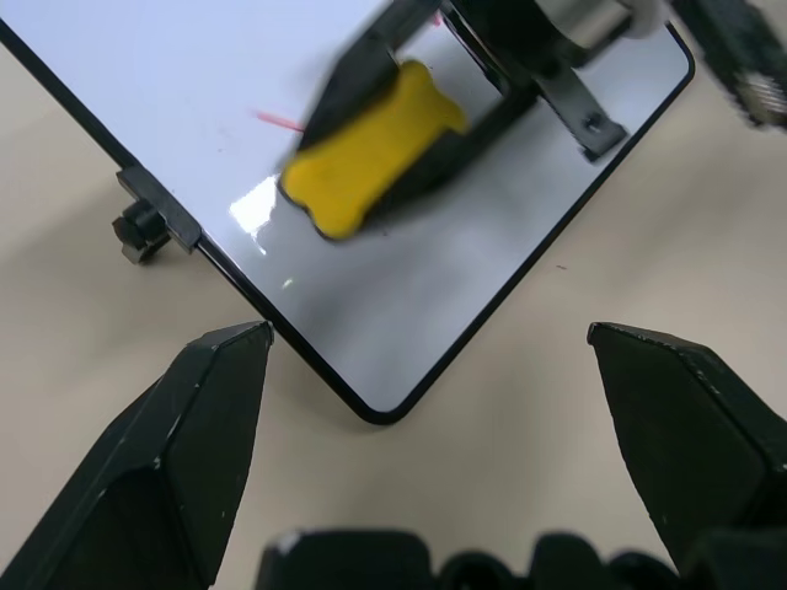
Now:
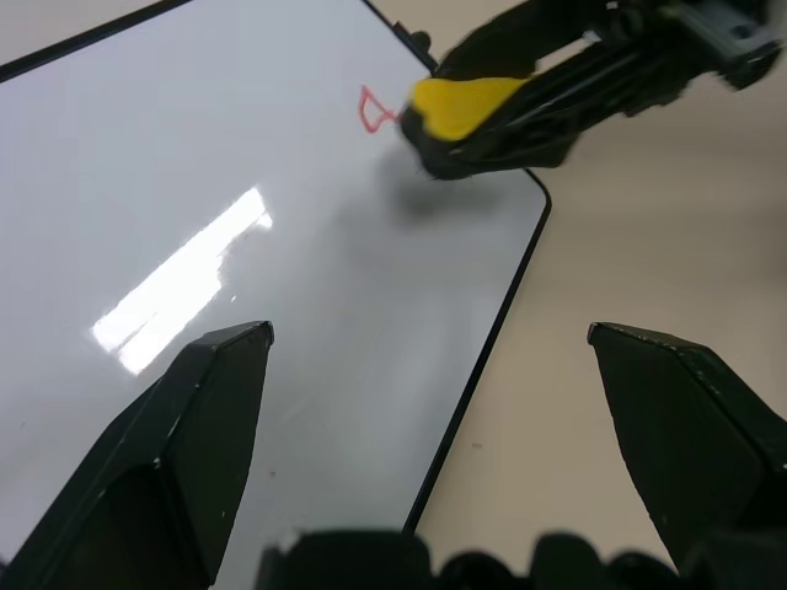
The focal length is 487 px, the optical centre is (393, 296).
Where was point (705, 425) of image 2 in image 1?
on the gripper
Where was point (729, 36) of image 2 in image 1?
moved
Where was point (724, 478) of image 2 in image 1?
on the gripper
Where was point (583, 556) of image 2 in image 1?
on the gripper
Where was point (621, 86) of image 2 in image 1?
moved
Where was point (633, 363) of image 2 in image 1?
on the gripper
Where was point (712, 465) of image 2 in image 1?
on the gripper
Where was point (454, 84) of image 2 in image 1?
moved
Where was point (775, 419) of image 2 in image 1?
on the gripper
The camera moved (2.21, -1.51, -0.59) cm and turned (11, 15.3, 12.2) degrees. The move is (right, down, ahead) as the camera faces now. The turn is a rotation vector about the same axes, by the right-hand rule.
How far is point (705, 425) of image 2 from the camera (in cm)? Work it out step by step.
Same point in image 1: it moves with the camera, so can't triangulate
Depth ≈ 6.8 cm
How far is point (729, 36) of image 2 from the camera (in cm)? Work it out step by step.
Same point in image 1: it moved, so can't triangulate
Depth ≈ 14.0 cm
